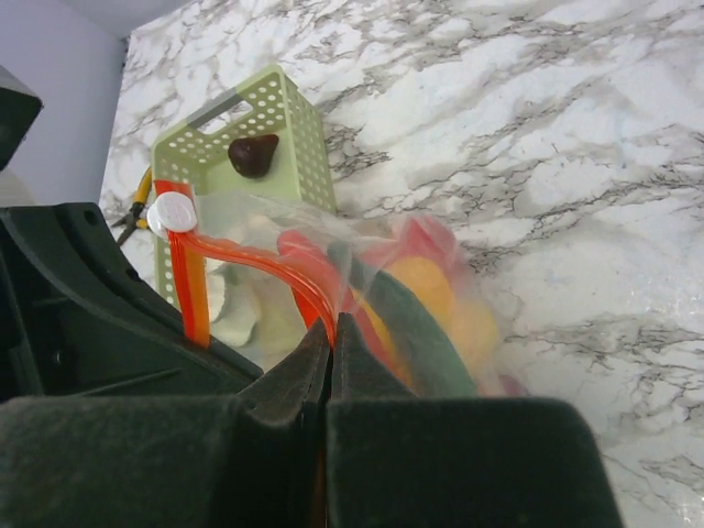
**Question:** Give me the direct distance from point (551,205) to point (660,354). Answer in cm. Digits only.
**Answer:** 14.2

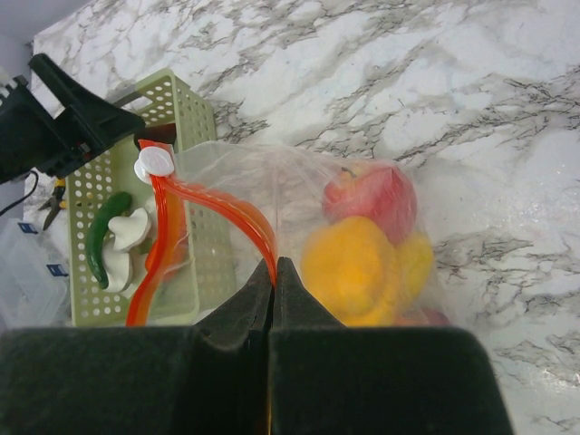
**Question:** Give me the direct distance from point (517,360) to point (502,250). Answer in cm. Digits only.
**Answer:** 9.5

